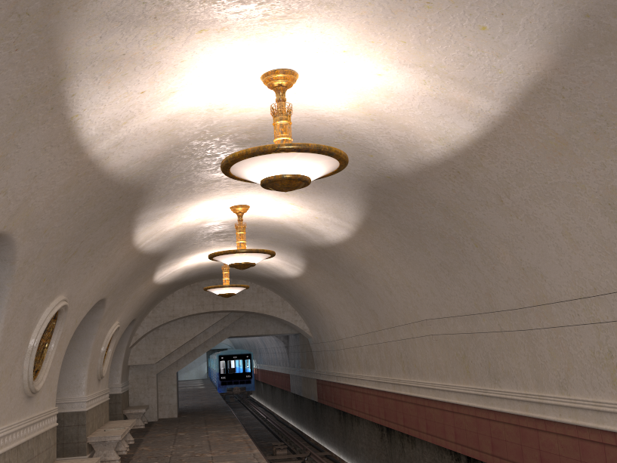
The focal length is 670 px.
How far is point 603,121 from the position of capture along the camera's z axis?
4566 mm

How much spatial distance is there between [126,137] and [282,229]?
6.17 m

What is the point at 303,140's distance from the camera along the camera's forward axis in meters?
7.01

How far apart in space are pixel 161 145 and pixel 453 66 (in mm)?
2826

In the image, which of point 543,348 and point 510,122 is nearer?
point 510,122

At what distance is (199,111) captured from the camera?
19.0ft

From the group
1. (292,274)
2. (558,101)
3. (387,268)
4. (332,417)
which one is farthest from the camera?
(332,417)

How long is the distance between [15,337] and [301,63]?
162 inches

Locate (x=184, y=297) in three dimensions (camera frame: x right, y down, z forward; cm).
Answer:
(-355, 190, 1908)

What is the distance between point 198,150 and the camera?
6.90 meters

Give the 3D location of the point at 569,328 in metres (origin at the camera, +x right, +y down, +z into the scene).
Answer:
(2.47, 0.92, 6.43)

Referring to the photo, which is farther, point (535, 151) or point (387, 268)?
point (387, 268)

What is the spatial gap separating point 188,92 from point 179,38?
954 mm

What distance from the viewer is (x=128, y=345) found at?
1810 cm

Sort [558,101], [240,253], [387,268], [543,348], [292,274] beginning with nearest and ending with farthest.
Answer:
[558,101] → [543,348] → [240,253] → [387,268] → [292,274]

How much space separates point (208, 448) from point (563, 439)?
8373 mm

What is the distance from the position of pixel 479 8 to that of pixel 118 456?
1064 centimetres

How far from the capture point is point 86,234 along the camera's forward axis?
287 inches

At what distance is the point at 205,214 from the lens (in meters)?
10.2

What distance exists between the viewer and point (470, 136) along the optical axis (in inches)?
226

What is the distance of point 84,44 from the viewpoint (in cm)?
384

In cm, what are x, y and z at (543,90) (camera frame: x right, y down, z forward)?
(162, -97, 468)

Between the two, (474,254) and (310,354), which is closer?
(474,254)
